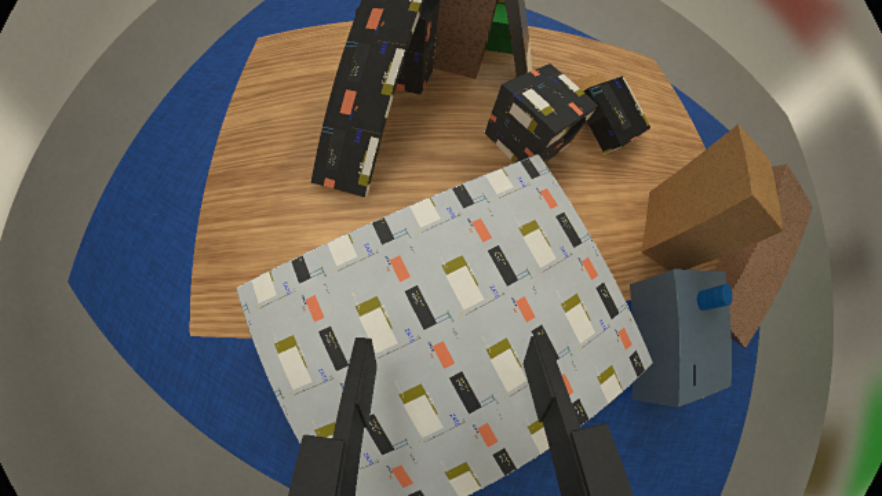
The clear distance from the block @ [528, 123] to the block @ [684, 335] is 14.6 cm.
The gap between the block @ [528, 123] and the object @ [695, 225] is 11.3 cm.
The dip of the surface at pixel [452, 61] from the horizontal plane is 90°.
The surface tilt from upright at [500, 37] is 0°.
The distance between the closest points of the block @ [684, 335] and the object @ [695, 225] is 1.1 cm.
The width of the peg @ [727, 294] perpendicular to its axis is 1.8 cm.
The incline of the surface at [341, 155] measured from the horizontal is 36°.
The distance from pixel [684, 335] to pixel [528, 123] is 21.5 cm.
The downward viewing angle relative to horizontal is 72°.
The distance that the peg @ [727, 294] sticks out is 2.9 cm.
